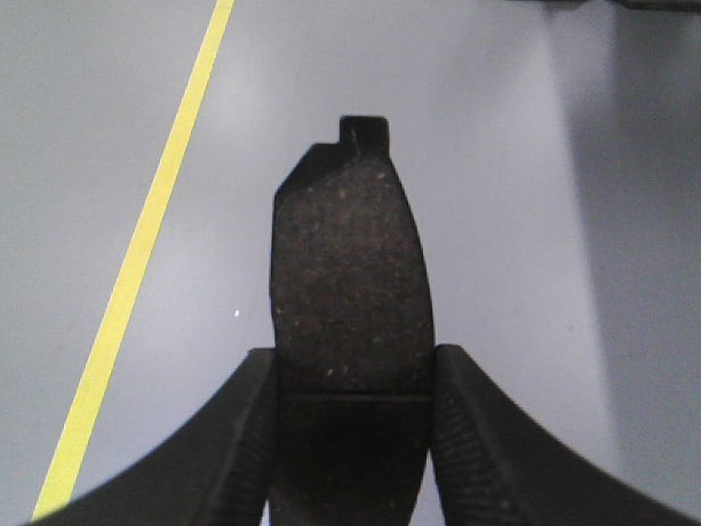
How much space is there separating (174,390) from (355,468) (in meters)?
1.078

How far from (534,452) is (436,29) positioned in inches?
72.52

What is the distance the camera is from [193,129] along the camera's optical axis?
1519 millimetres

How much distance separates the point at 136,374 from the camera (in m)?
1.143

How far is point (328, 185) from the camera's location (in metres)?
0.122

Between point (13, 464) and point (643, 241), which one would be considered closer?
point (13, 464)

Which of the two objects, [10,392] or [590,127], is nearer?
[10,392]

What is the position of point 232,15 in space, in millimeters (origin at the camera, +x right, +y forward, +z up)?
(-376, 1799, 792)

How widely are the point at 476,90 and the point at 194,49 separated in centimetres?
84.6

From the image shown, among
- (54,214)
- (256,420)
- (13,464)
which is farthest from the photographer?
(54,214)

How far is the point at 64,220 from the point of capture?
135.5 centimetres

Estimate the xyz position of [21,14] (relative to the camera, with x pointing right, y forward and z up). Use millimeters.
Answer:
(-1053, 1809, 797)

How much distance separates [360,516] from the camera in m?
0.125

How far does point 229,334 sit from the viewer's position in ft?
3.886

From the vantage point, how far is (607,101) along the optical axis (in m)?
1.560

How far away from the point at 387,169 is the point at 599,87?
1690 millimetres

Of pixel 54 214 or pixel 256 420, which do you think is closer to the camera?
pixel 256 420

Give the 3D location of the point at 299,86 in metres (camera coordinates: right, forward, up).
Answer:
(-0.147, 1.609, 0.507)

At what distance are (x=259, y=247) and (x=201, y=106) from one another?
52.1 centimetres

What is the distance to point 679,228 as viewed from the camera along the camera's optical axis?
1.322m

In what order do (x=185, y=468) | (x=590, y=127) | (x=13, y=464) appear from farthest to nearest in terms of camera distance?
(x=590, y=127), (x=13, y=464), (x=185, y=468)

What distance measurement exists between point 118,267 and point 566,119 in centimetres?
119.8

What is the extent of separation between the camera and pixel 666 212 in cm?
134.7
